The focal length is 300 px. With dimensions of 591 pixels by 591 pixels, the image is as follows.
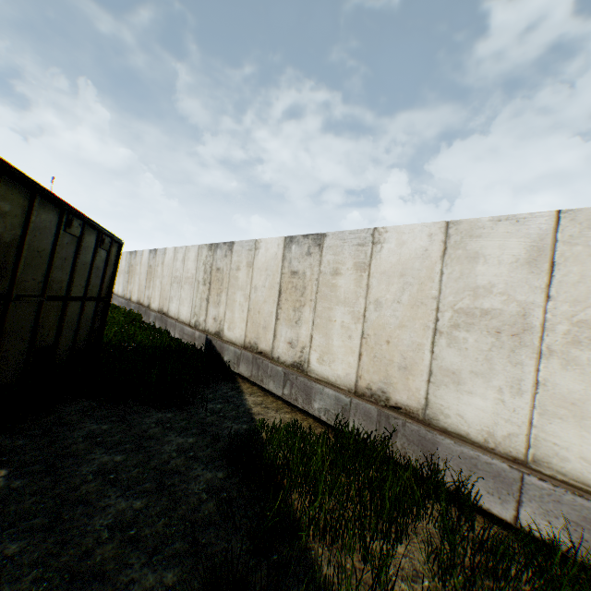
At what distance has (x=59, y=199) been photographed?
477 centimetres

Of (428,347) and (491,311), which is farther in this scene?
(428,347)

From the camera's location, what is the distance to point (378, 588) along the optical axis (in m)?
2.62

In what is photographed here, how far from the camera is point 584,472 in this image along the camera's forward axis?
3.03 m

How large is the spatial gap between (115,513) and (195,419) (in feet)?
7.52

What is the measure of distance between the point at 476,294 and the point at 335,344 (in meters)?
2.54

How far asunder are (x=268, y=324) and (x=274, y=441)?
122 inches

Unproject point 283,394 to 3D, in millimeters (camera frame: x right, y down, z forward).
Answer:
(-276, 2195, 6535)

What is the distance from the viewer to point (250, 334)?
25.4 ft

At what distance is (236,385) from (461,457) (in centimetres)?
514

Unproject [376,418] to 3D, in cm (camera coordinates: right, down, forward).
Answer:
(131, 200, 479)

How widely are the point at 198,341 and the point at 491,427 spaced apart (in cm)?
852

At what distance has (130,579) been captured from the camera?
2.44m

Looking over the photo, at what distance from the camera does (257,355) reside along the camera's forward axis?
740 cm

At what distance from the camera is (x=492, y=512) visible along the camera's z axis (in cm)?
355

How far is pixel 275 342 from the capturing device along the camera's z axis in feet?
22.8

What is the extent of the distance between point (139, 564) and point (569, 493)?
13.9ft

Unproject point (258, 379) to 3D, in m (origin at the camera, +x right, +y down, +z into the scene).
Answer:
(-0.92, 2.08, 7.27)

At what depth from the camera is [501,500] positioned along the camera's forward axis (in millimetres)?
3490

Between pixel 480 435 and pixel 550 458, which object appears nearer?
pixel 550 458

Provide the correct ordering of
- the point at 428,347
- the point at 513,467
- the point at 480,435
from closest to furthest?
the point at 513,467, the point at 480,435, the point at 428,347

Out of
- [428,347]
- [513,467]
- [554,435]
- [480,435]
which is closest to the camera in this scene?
[554,435]

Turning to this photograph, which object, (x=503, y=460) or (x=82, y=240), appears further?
(x=82, y=240)
